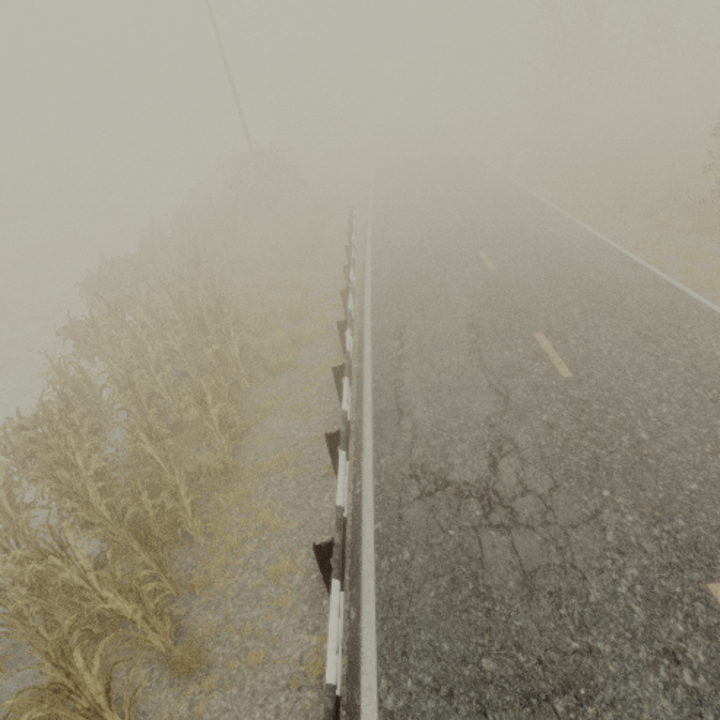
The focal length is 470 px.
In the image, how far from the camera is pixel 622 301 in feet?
34.7

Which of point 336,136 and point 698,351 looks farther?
point 336,136

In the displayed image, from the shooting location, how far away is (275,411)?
9441 millimetres

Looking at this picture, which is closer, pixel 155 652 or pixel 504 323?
pixel 155 652

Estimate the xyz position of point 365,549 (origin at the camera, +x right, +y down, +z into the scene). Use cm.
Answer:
(7, 249, 604)

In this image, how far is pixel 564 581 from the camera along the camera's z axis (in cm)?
510

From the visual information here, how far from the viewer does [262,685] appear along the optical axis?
4909mm

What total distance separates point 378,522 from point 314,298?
31.4ft

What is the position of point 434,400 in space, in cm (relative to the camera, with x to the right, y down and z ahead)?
(135, 76, 854)

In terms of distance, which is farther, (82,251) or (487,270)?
(82,251)

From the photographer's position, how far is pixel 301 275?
56.2ft

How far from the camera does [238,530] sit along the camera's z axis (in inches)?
271

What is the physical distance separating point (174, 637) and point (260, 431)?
4018mm

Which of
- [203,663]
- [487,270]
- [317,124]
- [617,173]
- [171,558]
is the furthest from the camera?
[317,124]

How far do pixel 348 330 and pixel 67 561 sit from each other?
6299 mm

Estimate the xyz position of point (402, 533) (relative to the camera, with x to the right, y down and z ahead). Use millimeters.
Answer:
(556, 2309, 6123)

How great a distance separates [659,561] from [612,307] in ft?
21.8

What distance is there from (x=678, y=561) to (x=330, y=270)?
1380 centimetres

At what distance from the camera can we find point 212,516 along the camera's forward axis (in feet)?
23.6

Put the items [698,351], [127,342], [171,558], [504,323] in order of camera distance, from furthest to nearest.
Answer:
1. [127,342]
2. [504,323]
3. [698,351]
4. [171,558]
